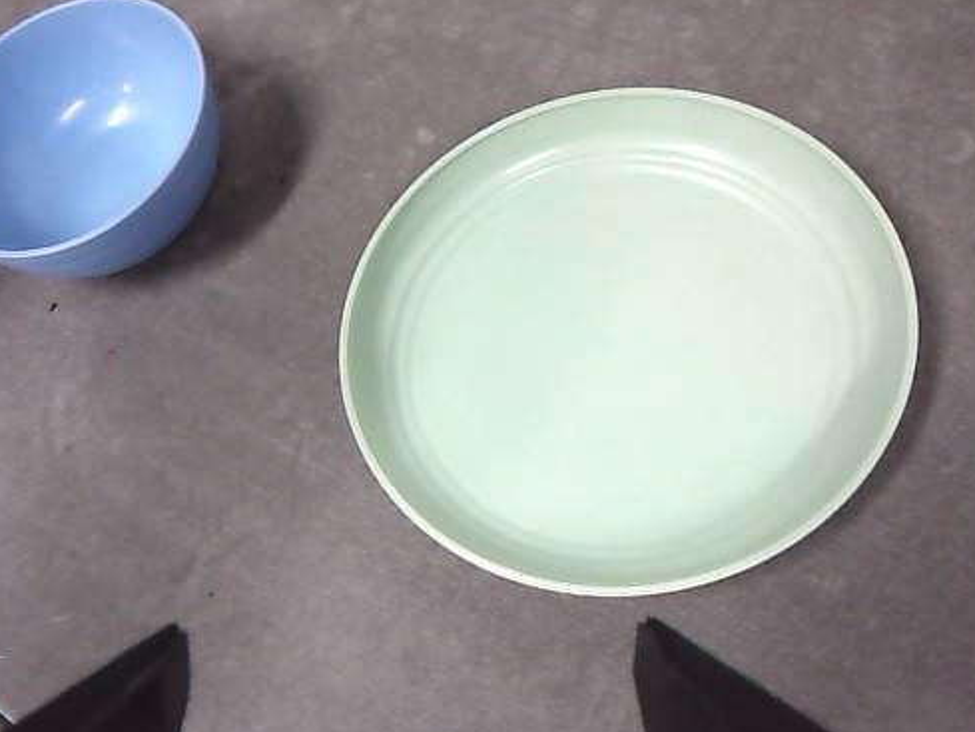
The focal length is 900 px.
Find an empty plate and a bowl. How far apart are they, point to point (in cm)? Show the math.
Empty plate: at (629, 334), depth: about 34.6 cm
Bowl: at (74, 132), depth: about 45.1 cm
Difference across the image: about 27.6 cm
Depth difference = 45.1 - 34.6 = 10.5 cm
Total distance = sqrt(difference across the image^2 + depth difference^2) = sqrt(27.6^2 + 10.5^2) = 29.5 cm
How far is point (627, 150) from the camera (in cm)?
36.8
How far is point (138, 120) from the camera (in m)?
0.445
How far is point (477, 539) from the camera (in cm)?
32.2
